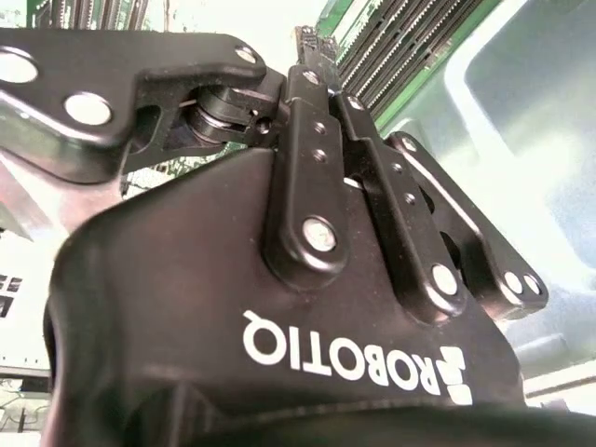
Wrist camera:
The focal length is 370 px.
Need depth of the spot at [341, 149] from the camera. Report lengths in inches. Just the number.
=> 3.9
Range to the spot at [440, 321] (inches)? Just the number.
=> 3.2
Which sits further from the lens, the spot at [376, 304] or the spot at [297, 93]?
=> spot at [297, 93]
